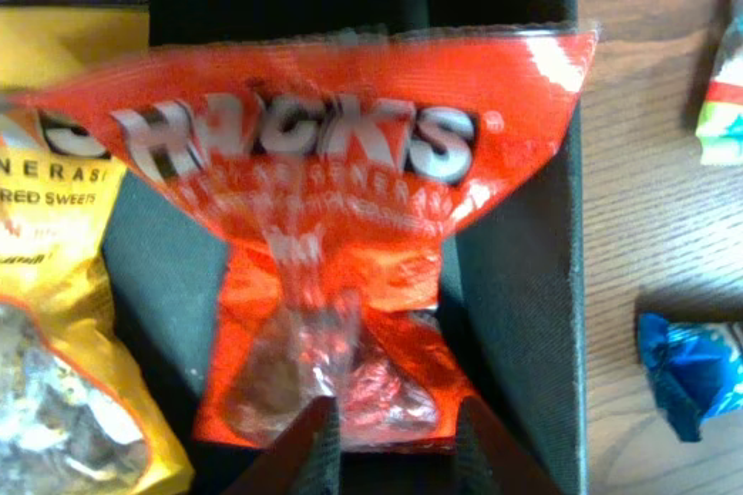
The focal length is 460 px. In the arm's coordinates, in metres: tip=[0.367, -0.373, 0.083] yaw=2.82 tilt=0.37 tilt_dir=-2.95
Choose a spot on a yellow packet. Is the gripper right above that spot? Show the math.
Yellow packet: at (56, 441)
Where the gripper would land: (347, 340)
Error right in the image: about -0.076 m
Error up in the image: about -0.021 m
Image right, in the arm's axes = (cos(yaw), sin(yaw)) = (cos(2.82), sin(2.82)) = (-0.949, 0.316)
Image up, in the arm's axes = (-sin(yaw), cos(yaw)) = (-0.316, -0.949)
Move = error right * image right + error up * image up = -0.076 * (-0.949, 0.316) + (-0.021) * (-0.316, -0.949) = (0.079, -0.004) m
Goal = tip + move = (0.367, -0.373) + (0.079, -0.004) = (0.446, -0.377) m
Length of the move = sqrt(0.079^2 + (-0.004)^2) = 0.079 m
Lined up (within 0.02 m)? 0.079 >= 0.02, so no
